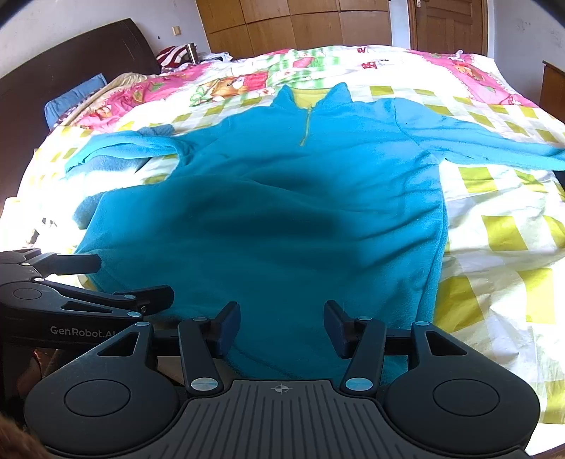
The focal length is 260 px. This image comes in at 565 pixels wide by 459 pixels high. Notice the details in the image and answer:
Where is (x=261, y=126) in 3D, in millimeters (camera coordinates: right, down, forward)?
(-41, -231, 479)

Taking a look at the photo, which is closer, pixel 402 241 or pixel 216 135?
pixel 402 241

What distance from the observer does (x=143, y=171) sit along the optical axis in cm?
49.3

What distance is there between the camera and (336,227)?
0.889 ft

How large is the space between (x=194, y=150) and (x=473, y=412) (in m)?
0.49

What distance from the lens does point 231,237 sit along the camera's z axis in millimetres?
287

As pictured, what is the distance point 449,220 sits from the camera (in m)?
0.26

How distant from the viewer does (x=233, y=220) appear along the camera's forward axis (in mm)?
292

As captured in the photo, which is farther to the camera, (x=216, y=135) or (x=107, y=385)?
(x=216, y=135)

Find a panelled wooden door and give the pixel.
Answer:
(448, 25)

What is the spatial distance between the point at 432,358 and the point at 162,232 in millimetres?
316

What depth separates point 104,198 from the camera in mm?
322

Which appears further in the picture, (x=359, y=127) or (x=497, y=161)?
(x=359, y=127)

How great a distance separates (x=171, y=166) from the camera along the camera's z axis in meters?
0.46

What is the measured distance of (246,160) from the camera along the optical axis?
0.40 meters

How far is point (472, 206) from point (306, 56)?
38.78 inches

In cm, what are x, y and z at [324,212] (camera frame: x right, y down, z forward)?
(4.5, -3.4, 28.1)

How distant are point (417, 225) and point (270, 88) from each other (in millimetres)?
588
